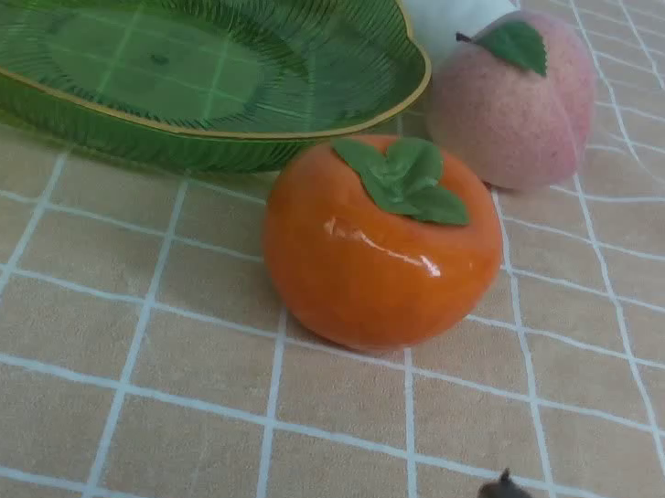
### What's the depth of the persimmon in this frame? Report lengths in inches. Reply in plain English.
That's 10.2 in.

### Before I pick it up, is the persimmon wider than 5 in?
No

